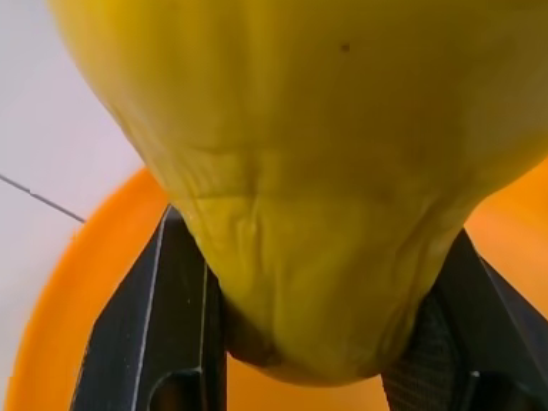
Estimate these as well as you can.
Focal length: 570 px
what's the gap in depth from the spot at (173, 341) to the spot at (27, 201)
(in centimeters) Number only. 14.0
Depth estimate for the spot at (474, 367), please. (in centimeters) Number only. 5.9
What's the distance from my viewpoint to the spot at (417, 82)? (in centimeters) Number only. 5.0
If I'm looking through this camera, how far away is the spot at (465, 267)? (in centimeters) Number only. 6.9
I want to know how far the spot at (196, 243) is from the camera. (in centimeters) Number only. 6.8
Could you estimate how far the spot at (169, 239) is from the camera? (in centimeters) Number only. 6.8
